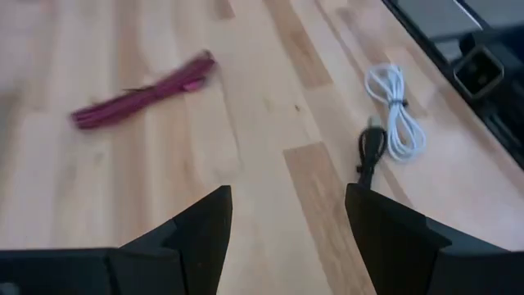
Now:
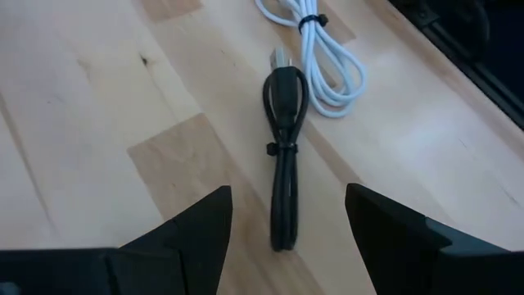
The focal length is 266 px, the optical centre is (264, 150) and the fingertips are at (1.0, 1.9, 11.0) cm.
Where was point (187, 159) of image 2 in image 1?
[312, 163]
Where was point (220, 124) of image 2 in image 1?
[332, 150]
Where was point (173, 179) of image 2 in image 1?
[304, 172]
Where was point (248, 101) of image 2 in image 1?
[349, 141]
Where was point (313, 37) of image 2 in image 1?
[396, 112]
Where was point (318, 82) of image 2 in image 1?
[395, 139]
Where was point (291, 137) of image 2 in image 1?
[371, 164]
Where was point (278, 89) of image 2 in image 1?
[369, 138]
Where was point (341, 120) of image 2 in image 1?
[406, 165]
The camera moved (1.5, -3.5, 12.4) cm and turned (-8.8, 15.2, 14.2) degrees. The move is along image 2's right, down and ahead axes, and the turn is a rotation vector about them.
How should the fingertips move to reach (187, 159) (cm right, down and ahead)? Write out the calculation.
In image 1: (312, 163)
Lens distortion: small
Without the rotation = (312, 163) rotated by (8.8, -15.2, -14.2) degrees = (238, 119)
Disparity in x = 238 − 187 = 51 px
Pixels from centre = 238 − 264 = -26 px
Depth = (focal length × move right − pixels from centre × move ahead) ÷ disparity = (266 × 1.5 − (-26) × 12.4) ÷ 51 = (399 − (-322.4)) ÷ 51 = 721.4 ÷ 51 = 14.1 cm
Right of the camera = (x − centre x) × depth ÷ focal length = (187 − 264) × 14.1 ÷ 266 = -4.1 cm
Down from the camera = (y − centre y) × depth ÷ focal length = (159 − 150) × 14.1 ÷ 266 = 0.5 cm
Offset = (right, down, depth) − fingertips = (-4.1, 0.5, 14.1) − (1.0, 1.9, 11.0) = (-5.1, -1.4, 3.1) cm
Would the fingertips close on that exact spot? no
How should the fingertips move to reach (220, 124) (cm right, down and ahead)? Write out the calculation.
In image 1: (332, 150)
Lens distortion: small
Without the rotation = (332, 150) rotated by (8.8, -15.2, -14.2) degrees = (254, 102)
Disparity in x = 254 − 220 = 34 px
Pixels from centre = 254 − 264 = -10 px
Depth = (focal length × move right − pixels from centre × move ahead) ÷ disparity = (266 × 1.5 − (-10) × 12.4) ÷ 34 = (399 − (-124)) ÷ 34 = 523 ÷ 34 = 15.4 cm
Right of the camera = (x − centre x) × depth ÷ focal length = (220 − 264) × 15.4 ÷ 266 = -2.5 cm
Down from the camera = (y − centre y) × depth ÷ focal length = (124 − 150) × 15.4 ÷ 266 = -1.5 cm
Offset = (right, down, depth) − fingertips = (-2.5, -1.5, 15.4) − (1.0, 1.9, 11.0) = (-3.5, -3.4, 4.4) cm
Would the fingertips close on that exact spot? no
